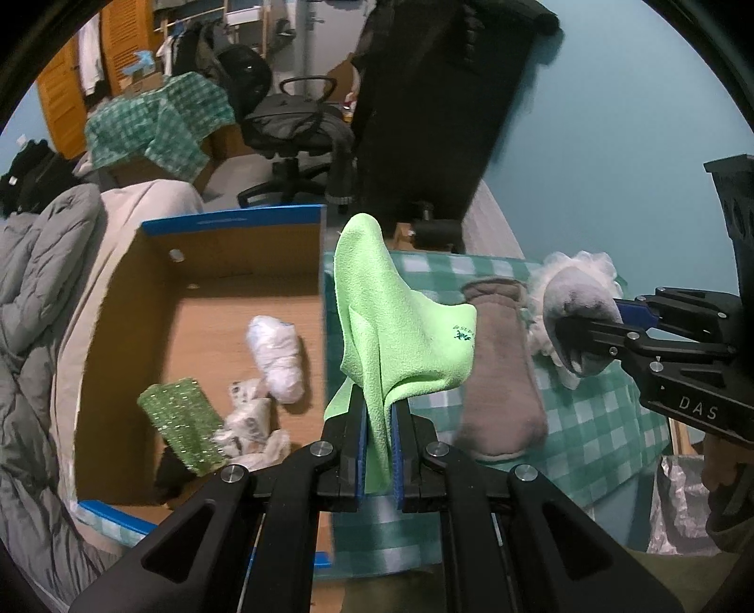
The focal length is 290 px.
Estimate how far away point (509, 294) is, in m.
0.316
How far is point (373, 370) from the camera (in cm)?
11.0
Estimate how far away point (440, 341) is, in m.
0.124
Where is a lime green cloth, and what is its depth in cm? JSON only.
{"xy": [406, 345], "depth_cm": 11.2}
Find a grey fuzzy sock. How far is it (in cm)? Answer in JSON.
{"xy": [504, 420], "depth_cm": 27.3}
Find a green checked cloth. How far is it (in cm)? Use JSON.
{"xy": [163, 124], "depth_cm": 86.1}
